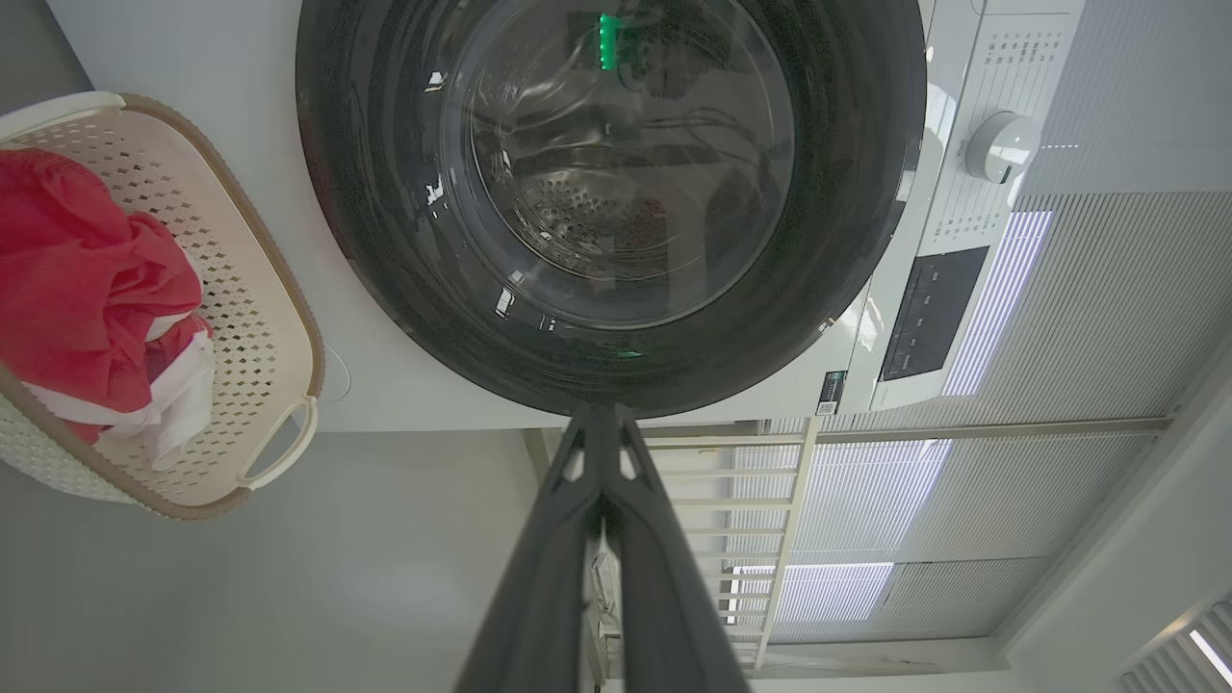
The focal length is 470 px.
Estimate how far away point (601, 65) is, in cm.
39.7
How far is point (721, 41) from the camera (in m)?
0.358
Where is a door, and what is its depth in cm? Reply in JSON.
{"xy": [385, 289], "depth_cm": 42.2}
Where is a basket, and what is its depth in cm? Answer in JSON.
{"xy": [278, 317], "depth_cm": 46.1}
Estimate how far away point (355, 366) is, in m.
0.533
